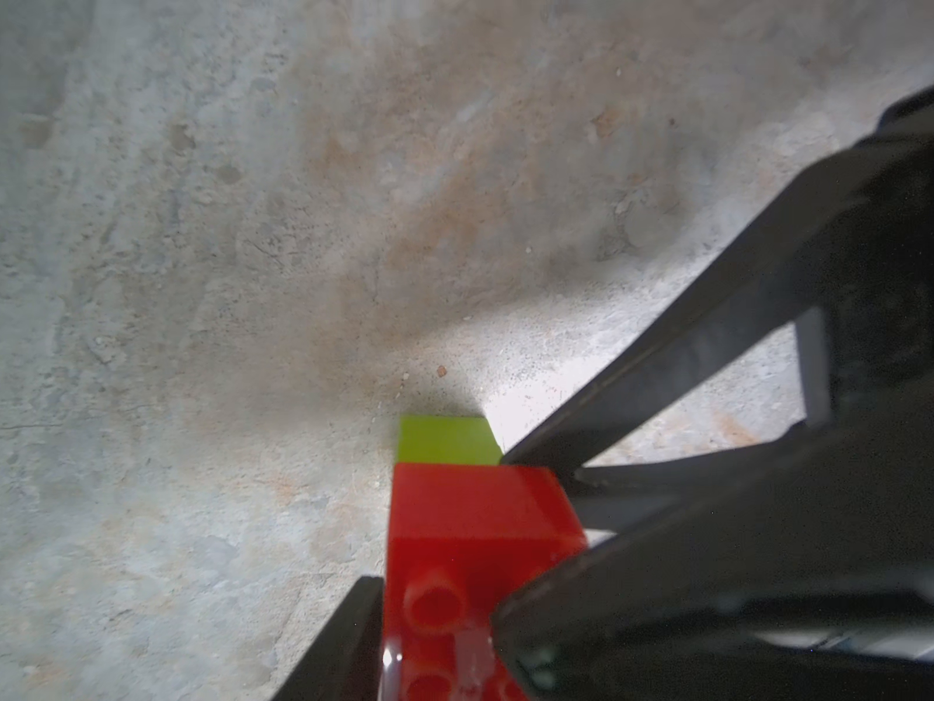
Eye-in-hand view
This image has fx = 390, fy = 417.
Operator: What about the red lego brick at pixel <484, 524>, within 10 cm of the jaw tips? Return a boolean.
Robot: True
